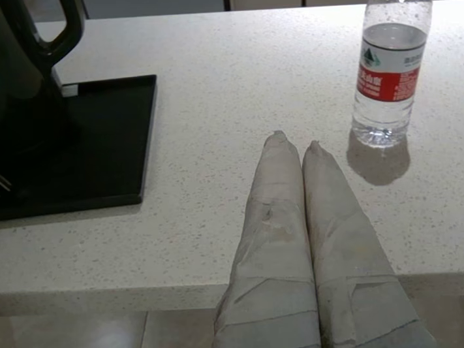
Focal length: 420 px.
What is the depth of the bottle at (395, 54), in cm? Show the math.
True size ≈ 5.9 cm
Edges: (360, 50), (422, 57)
Size in pixels = √((422 − 360)² + (57 − 50)²) = 62 px
Depth = focal length × true size / size in pixels = 420 × 5.9 / 62 = 40.0 cm
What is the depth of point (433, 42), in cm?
62.8
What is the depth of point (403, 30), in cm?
37.9
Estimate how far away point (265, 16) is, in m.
0.734
